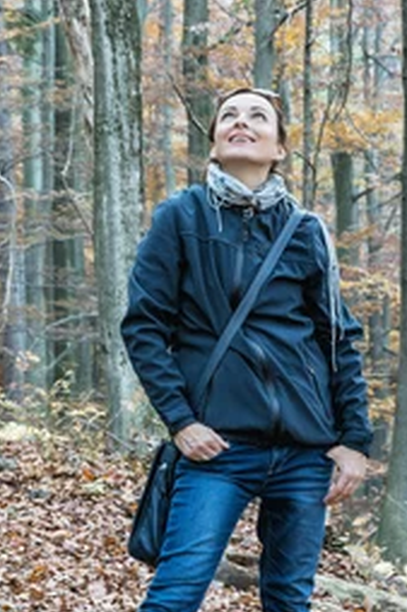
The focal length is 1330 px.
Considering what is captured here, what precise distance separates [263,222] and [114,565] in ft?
11.4

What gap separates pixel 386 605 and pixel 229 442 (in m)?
3.67

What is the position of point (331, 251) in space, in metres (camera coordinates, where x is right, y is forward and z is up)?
(0.38, 4.00, 0.16)

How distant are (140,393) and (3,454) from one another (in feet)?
4.13

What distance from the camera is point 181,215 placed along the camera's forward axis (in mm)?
3829

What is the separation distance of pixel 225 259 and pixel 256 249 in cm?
11

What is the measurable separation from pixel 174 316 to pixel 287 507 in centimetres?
63

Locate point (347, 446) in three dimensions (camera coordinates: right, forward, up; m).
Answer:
(0.41, 3.93, -0.40)

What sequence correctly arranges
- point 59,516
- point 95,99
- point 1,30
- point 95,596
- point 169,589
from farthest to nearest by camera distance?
point 1,30, point 95,99, point 59,516, point 95,596, point 169,589

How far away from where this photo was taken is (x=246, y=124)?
3.96 metres

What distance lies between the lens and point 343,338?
3996 millimetres

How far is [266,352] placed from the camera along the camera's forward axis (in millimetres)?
3766

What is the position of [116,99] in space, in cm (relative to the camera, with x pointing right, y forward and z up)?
(-66, 1001, 157)

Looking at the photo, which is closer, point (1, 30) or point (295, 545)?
point (295, 545)

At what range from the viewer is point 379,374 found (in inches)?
868

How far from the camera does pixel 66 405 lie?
39.9 ft

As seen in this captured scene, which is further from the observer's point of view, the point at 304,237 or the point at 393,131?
the point at 393,131

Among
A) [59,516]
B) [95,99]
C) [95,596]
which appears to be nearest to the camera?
[95,596]

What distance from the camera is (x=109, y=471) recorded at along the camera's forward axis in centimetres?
926

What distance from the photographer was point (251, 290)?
3.78m

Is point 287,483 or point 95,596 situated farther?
point 95,596

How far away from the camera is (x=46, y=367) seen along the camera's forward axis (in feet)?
71.1

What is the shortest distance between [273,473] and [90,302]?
18.5 metres
